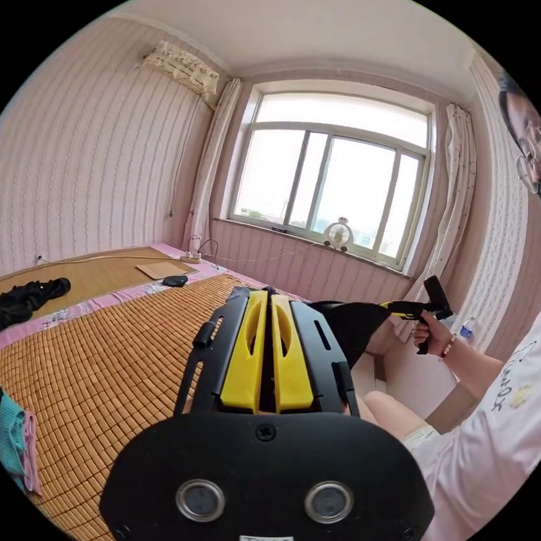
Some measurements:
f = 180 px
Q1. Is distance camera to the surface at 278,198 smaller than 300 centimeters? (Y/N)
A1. Y

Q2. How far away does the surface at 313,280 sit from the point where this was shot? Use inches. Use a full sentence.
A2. The surface at 313,280 has a depth from the camera of 65.6 inches.

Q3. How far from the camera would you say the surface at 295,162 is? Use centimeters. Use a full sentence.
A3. The surface at 295,162 lies at roughly 178.8 centimeters from the camera.

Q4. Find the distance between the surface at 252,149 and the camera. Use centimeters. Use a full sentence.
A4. Measured from the camera, the surface at 252,149 is 195.9 centimeters away.

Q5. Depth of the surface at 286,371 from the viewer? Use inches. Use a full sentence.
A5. The distance between the lens and the surface at 286,371 is 2.6 inches.

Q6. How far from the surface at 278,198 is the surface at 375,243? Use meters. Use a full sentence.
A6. The segment joining the surface at 375,243 and the surface at 278,198 has a length of 1.106 meters.

